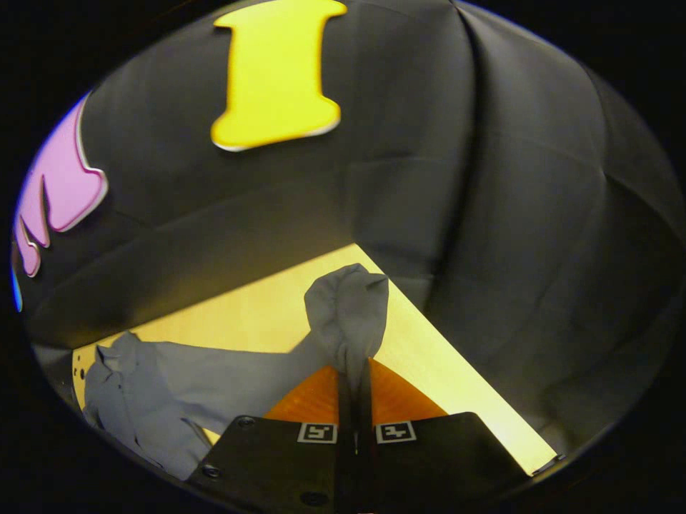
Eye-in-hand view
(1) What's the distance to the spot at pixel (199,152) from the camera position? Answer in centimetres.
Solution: 25.1
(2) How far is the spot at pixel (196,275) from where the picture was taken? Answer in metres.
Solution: 0.396
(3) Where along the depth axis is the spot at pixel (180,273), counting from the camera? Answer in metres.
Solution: 0.368
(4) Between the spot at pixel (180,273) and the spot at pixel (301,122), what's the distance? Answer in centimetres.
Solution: 37.8
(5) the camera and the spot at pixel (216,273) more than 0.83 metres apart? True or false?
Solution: False
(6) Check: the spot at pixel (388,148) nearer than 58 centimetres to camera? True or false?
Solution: True
